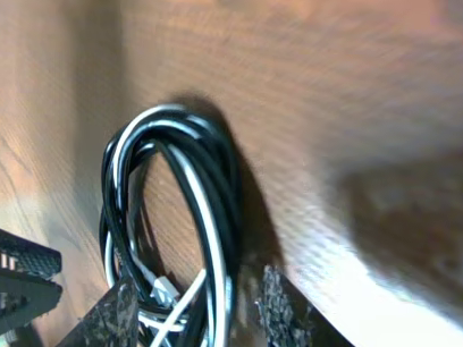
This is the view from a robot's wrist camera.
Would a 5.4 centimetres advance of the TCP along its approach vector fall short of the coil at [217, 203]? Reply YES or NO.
NO.
